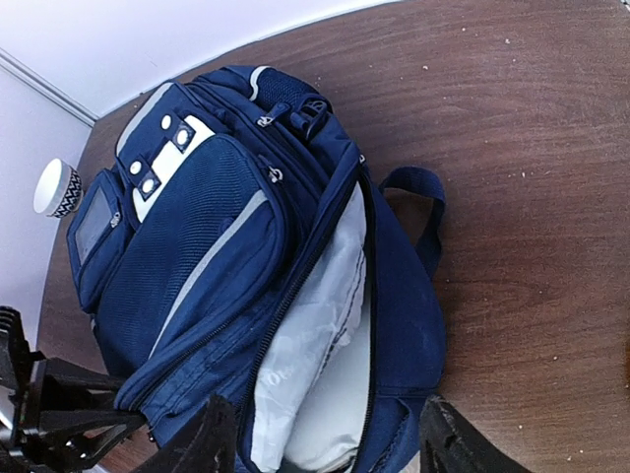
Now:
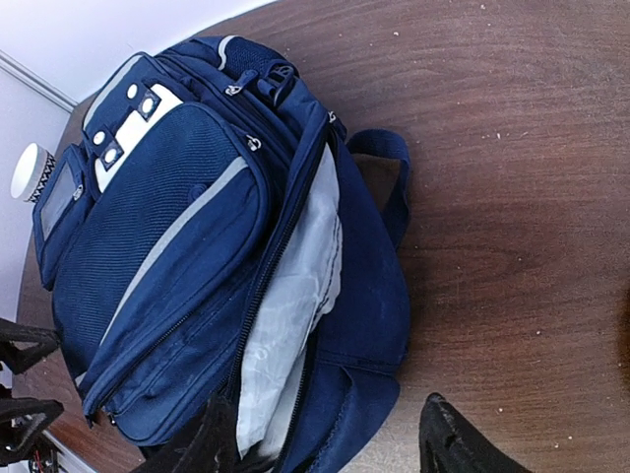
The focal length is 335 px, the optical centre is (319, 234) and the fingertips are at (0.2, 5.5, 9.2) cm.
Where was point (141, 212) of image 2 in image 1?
[176, 244]
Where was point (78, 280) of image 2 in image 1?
[120, 309]
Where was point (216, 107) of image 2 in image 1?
[246, 139]
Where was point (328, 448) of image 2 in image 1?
[383, 468]
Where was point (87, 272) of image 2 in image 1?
[128, 301]
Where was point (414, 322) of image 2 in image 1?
[448, 349]
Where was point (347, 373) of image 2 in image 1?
[402, 403]
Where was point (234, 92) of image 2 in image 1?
[266, 123]
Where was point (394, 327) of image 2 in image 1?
[430, 356]
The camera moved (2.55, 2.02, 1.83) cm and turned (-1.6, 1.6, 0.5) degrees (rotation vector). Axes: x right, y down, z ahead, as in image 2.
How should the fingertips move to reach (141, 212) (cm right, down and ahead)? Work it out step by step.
Match in image 1: (176, 244)
Lens distortion: too large to triangulate
Depth by eye ≈ 21.0 cm
Right of the camera ≈ -12.4 cm
Down from the camera ≈ -1.5 cm
From the fingertips = (right, down, depth) - fingertips = (-12.4, -1.5, 21.0) - (0.2, 5.5, 9.2) = (-12.6, -7.0, 11.8) cm
Would the fingertips close on that exact spot? no
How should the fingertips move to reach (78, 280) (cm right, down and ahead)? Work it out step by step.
Match in image 1: (120, 309)
Lens distortion: too large to triangulate
Depth by eye ≈ 22.2 cm
Right of the camera ≈ -19.7 cm
Down from the camera ≈ 3.7 cm
From the fingertips = (right, down, depth) - fingertips = (-19.7, 3.7, 22.2) - (0.2, 5.5, 9.2) = (-19.9, -1.8, 13.0) cm
Would the fingertips close on that exact spot? no
